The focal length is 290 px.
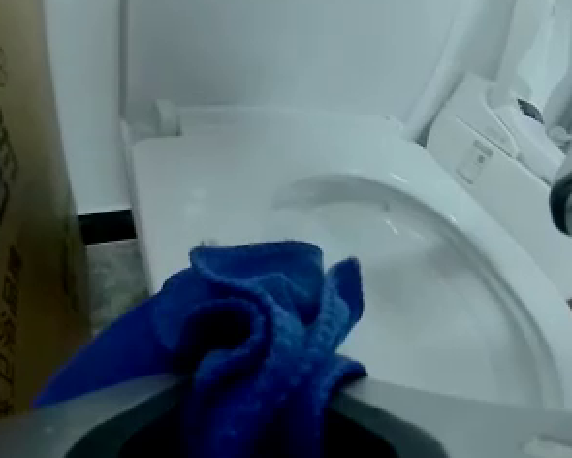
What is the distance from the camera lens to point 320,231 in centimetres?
38.5

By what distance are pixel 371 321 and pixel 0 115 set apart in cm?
44.2

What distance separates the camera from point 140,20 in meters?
0.163

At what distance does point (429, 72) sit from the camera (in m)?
0.341

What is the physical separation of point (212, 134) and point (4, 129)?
0.556 feet

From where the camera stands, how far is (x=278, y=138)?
10.01 inches

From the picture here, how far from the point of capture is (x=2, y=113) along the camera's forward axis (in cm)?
15.2

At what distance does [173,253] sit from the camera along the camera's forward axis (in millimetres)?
151

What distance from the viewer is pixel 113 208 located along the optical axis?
1.746 ft

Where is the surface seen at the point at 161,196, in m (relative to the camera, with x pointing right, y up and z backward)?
(-0.077, 0.020, -0.172)

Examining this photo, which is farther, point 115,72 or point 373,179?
point 115,72

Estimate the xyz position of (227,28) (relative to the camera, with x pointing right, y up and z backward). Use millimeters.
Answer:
(-42, 160, -201)

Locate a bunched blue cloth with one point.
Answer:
(254,338)

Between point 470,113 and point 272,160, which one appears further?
point 470,113

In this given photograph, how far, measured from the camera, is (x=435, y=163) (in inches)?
14.00

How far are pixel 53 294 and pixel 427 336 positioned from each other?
0.426 metres

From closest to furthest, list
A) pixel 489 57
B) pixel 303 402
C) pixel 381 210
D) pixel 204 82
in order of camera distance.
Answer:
pixel 303 402 → pixel 204 82 → pixel 381 210 → pixel 489 57

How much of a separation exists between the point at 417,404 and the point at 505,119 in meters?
0.820
